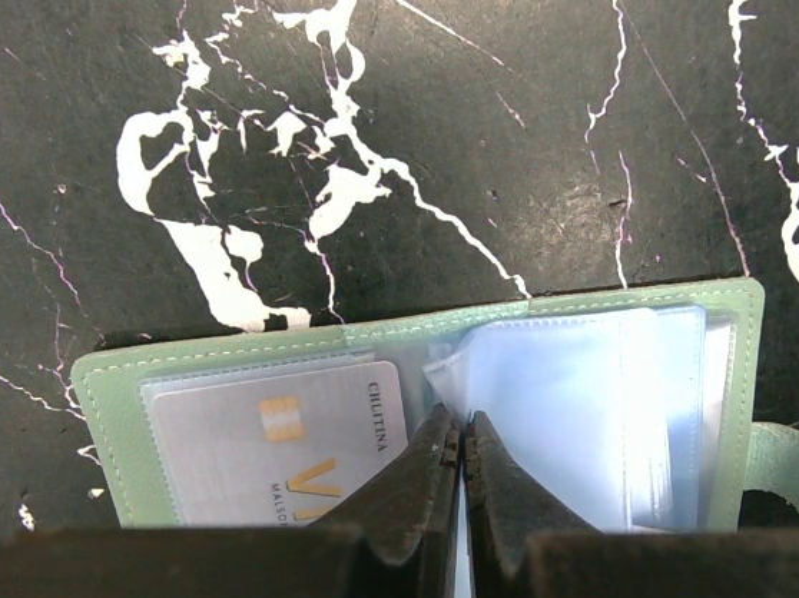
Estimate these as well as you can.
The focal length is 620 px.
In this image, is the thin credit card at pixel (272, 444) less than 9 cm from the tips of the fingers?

yes

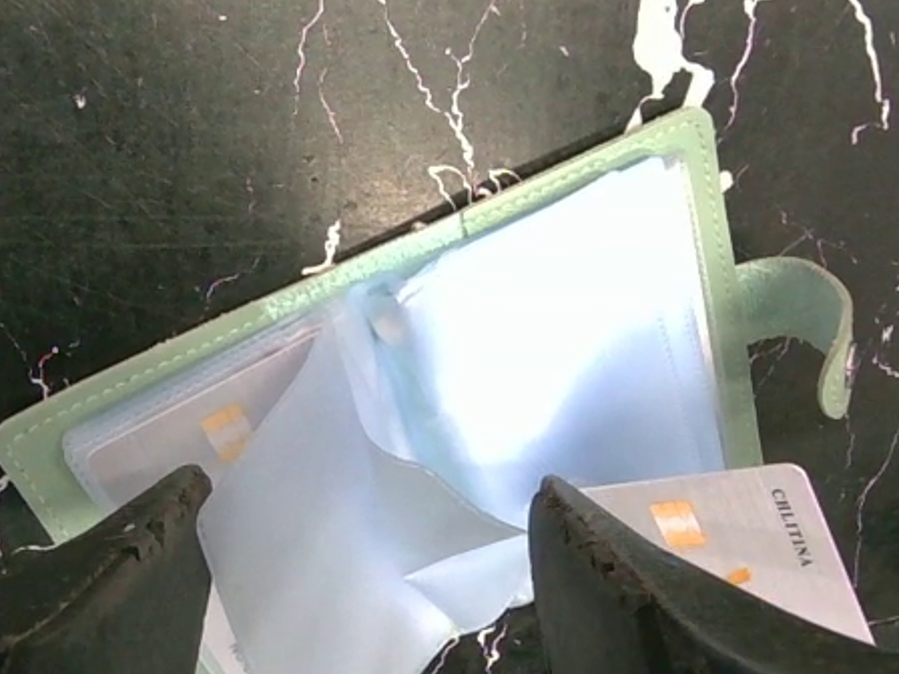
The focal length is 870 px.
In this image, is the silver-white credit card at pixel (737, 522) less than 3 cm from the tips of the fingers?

no

